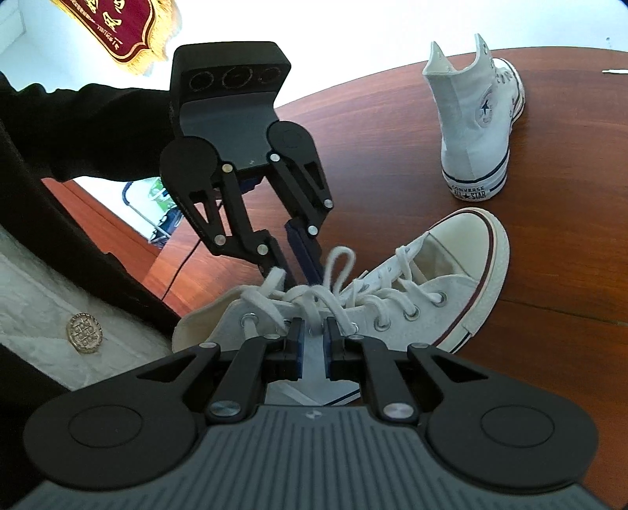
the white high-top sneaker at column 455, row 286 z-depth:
7.3 in
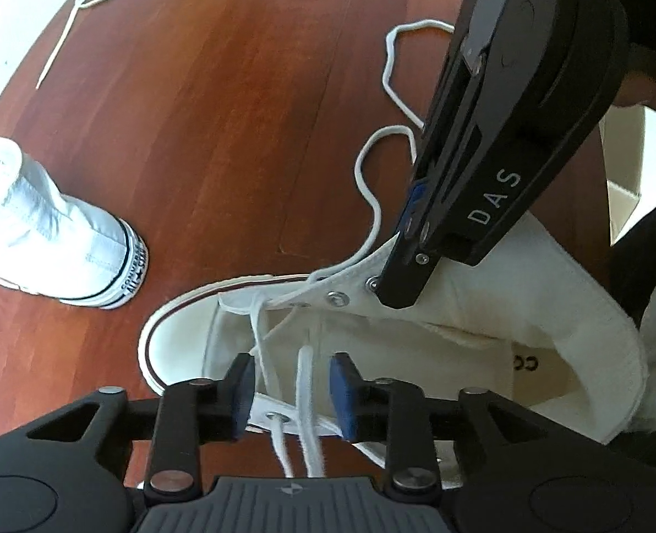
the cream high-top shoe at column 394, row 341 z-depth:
7.9 in
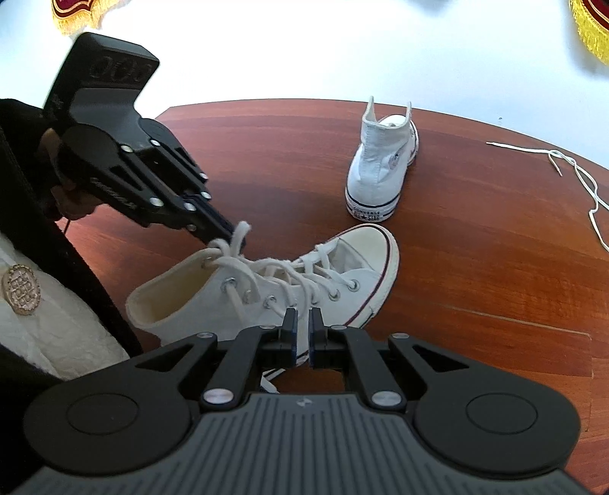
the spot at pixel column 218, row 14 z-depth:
19.3 in
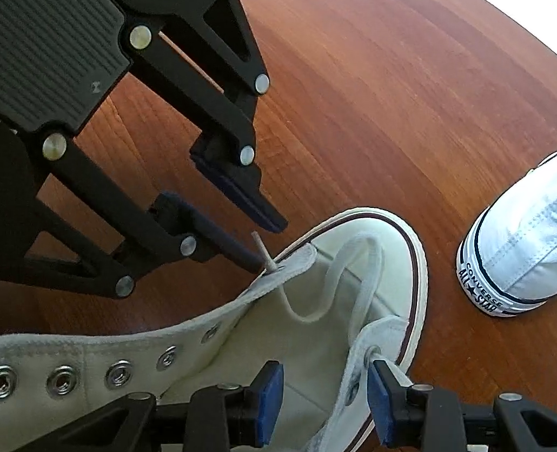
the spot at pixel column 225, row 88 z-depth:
5.4 in
